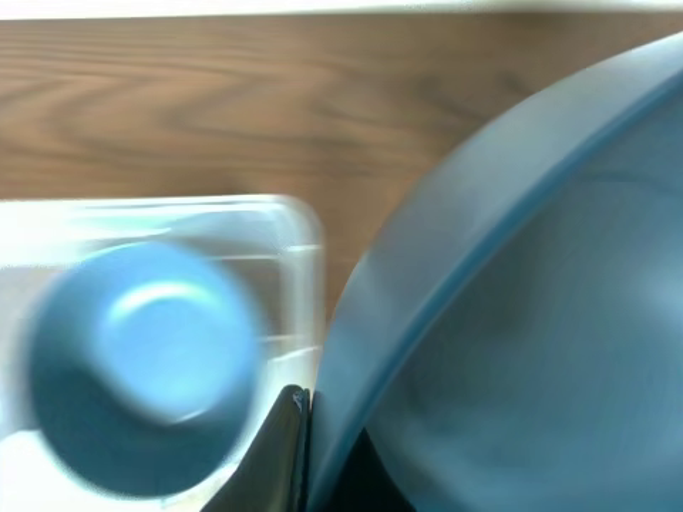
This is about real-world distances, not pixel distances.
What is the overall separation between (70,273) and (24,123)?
8.02 inches

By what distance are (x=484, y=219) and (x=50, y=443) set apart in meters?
0.333

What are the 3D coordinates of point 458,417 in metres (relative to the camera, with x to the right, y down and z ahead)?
(0.034, 0.047, 0.137)

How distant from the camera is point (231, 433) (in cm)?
31.7

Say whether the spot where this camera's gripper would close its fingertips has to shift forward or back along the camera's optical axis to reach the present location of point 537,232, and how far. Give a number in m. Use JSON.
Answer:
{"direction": "forward", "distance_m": 0.028}

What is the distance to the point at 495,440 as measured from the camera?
0.470 ft

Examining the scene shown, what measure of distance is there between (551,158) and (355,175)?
35.0 cm

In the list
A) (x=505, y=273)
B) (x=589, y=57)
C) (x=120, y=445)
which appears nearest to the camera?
(x=505, y=273)

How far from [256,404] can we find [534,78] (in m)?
0.370

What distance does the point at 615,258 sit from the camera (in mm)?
134

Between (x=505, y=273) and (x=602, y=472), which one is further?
(x=602, y=472)

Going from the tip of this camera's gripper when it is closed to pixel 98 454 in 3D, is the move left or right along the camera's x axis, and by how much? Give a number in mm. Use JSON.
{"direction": "left", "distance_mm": 159}

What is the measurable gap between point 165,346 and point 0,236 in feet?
0.630

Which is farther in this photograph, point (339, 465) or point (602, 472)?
point (602, 472)

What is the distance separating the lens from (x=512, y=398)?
141 mm

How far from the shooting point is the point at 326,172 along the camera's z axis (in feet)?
1.342

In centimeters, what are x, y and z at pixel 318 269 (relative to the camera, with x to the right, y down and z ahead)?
(-2.0, 1.1, 39.3)

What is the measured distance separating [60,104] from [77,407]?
273 millimetres

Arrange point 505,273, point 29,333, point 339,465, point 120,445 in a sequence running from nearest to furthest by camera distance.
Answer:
point 339,465, point 505,273, point 29,333, point 120,445

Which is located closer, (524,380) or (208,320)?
(524,380)

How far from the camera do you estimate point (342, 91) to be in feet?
1.380

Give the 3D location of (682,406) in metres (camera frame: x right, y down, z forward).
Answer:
(0.108, 0.048, 0.154)

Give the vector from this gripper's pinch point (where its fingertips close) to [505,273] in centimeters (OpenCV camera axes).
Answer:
(5.0, -3.0, 3.0)

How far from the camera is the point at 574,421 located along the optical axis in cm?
14.9

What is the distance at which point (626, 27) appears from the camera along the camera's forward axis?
17.24 inches

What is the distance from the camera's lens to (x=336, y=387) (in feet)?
0.258

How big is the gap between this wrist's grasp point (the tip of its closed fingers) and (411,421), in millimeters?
46
